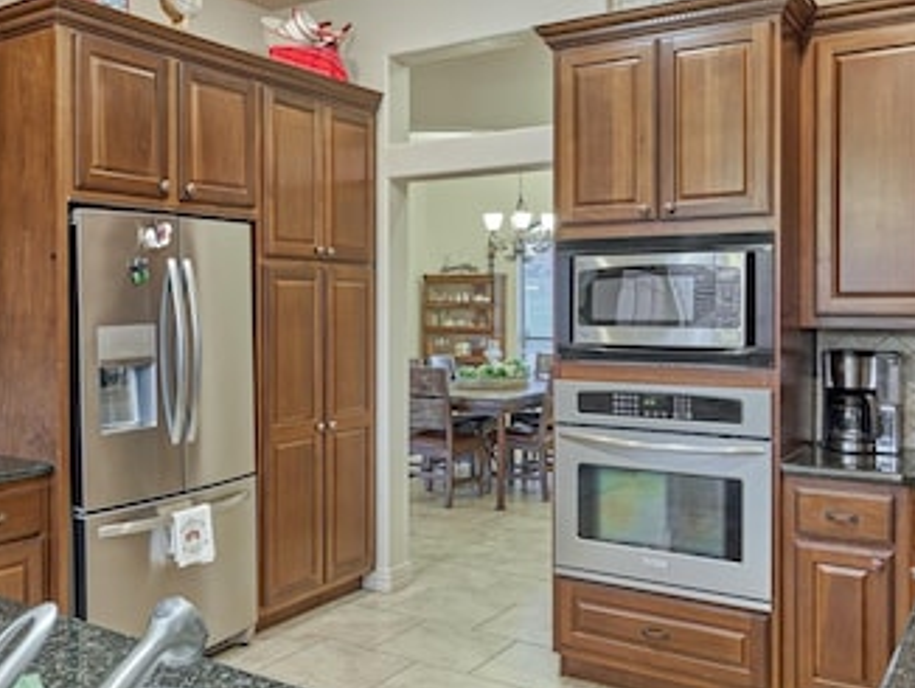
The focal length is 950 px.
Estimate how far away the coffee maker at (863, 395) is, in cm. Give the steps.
Endpoints: (863, 349), (863, 455)
Physical size ≈ 38.3 cm
Size in the image = 455 - 349 = 106 px
Depth = focal length × physical size / size in the image = 950 × 38.3 / 106 = 343.3 cm
